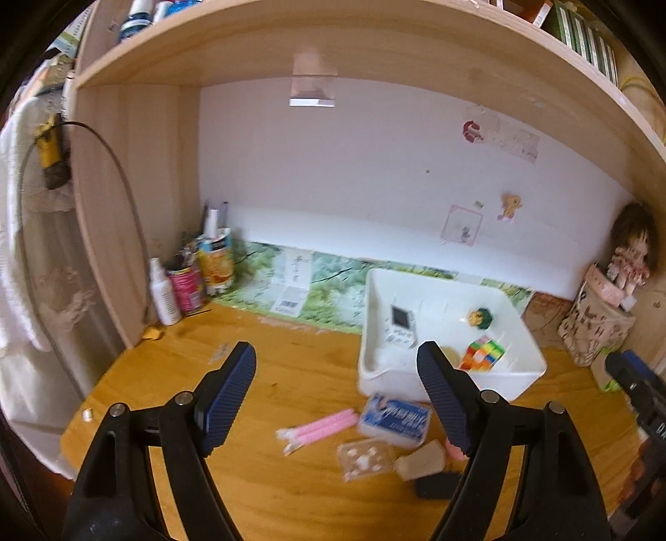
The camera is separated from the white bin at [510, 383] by 11.7 inches.
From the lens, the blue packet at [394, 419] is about 11.2 inches away.
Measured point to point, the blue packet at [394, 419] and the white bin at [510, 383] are 7.5 inches apart.
